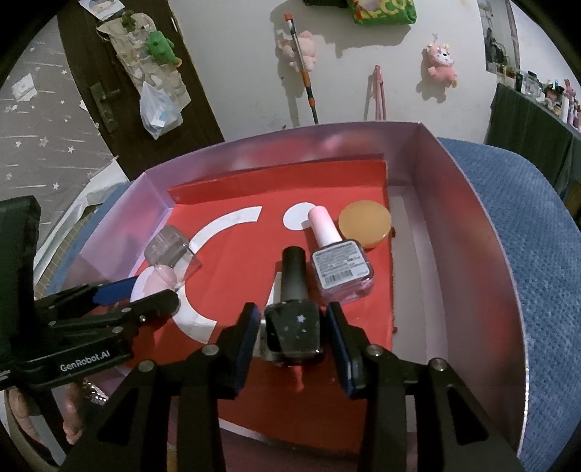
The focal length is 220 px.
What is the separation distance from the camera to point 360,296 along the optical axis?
0.132 metres

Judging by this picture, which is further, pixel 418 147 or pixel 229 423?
pixel 418 147

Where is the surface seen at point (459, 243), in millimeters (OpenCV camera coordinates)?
(93, -5, 97)

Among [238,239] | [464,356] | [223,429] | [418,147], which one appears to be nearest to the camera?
[464,356]

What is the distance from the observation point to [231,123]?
129.3 centimetres

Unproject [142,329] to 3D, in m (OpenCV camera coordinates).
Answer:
(-0.133, 0.069, 0.159)

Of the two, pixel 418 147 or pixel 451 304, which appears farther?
pixel 418 147

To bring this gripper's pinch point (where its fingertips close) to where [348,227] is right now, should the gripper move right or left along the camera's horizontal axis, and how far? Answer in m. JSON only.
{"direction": "right", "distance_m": 0.039}

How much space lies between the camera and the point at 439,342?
0.337ft

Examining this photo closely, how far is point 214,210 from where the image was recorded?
236 millimetres

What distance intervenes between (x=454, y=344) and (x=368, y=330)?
5.4 cm

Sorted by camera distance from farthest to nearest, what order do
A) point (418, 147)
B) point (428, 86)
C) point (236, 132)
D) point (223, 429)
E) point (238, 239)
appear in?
point (236, 132), point (428, 86), point (238, 239), point (418, 147), point (223, 429)

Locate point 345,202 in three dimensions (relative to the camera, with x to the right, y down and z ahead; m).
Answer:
(0.047, -0.043, 0.186)

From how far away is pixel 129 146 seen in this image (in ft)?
2.293

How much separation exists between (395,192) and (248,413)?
0.685ft

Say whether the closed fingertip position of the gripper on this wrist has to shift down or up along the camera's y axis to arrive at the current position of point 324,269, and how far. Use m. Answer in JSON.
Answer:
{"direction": "up", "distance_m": 0.026}

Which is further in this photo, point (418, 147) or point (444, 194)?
point (418, 147)

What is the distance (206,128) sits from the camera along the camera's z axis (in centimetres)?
119.4

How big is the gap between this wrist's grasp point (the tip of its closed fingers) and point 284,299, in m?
0.010

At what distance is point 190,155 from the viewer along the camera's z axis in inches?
8.11

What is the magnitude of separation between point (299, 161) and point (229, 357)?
6.83 inches

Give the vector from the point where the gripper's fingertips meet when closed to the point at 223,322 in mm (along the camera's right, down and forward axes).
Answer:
(-50, 14, 20)

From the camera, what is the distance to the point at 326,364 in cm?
11.4

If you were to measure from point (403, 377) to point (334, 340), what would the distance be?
0.036m

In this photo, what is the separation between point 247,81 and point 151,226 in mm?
1263

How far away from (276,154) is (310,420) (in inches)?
8.15

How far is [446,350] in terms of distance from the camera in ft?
0.320
